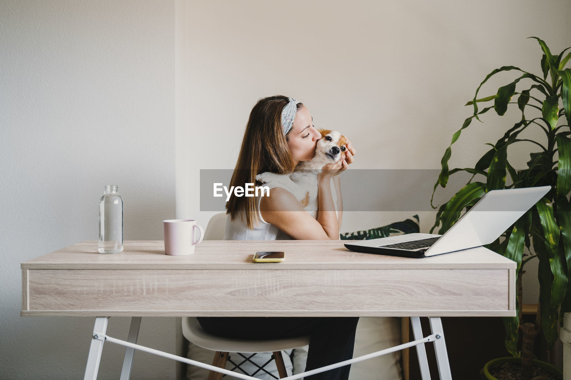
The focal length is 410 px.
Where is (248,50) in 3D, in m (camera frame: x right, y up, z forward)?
(-0.18, 0.70, 2.03)

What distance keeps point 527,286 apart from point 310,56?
5.17ft

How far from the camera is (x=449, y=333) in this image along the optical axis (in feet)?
5.68

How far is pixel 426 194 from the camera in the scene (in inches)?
81.3

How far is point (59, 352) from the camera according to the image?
168 cm

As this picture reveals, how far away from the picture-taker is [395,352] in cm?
176

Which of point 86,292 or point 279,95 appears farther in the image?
point 279,95

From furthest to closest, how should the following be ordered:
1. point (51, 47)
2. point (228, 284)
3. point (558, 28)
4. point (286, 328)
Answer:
1. point (558, 28)
2. point (51, 47)
3. point (286, 328)
4. point (228, 284)

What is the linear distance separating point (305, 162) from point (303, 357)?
820mm

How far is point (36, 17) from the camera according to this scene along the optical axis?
164 centimetres

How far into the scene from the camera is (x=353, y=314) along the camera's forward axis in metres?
0.91

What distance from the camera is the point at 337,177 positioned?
206 cm

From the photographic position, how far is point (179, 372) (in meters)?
1.74

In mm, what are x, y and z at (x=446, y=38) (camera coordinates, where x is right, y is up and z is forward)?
(806, 758, 2035)

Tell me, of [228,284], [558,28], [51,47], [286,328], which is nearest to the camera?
[228,284]

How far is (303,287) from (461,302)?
350 mm

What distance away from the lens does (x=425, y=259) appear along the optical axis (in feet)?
3.03

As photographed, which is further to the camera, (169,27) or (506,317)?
(169,27)

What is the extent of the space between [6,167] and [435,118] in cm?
194

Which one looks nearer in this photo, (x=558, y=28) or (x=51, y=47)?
(x=51, y=47)

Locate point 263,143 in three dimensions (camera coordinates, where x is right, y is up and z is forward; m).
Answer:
(-0.08, 0.17, 1.52)

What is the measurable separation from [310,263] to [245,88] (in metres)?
1.34

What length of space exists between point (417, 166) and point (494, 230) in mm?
1056
